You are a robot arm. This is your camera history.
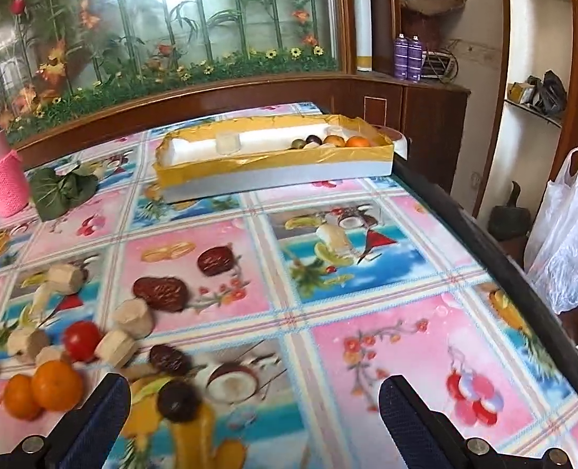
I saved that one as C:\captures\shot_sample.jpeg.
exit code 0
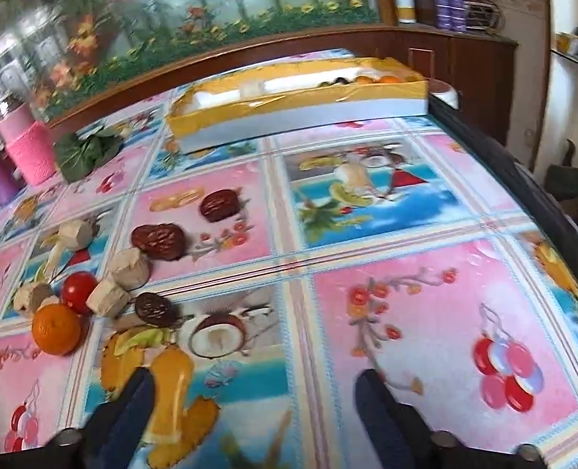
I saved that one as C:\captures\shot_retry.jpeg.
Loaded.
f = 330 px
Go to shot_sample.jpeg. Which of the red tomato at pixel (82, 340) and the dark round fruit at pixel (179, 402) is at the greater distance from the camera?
red tomato

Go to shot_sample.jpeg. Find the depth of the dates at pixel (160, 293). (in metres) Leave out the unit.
0.218

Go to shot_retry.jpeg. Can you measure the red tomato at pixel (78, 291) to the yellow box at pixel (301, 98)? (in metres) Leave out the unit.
0.270

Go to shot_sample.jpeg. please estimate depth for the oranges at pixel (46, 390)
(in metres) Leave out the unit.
0.140

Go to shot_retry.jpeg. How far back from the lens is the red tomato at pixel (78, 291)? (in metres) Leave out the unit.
0.184

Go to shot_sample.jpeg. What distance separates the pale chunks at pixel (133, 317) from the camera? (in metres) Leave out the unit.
0.199

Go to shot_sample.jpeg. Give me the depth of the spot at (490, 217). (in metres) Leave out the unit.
1.186

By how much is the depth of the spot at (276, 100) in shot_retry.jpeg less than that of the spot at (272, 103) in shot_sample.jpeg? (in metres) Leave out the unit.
0.971

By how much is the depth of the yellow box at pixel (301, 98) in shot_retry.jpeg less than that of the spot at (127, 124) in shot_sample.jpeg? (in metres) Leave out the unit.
0.828

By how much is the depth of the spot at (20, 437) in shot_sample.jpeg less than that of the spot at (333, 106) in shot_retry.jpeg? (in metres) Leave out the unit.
0.196

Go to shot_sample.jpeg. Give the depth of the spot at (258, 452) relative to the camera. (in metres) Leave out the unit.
0.143

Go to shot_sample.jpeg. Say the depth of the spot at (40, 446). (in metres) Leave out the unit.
0.047

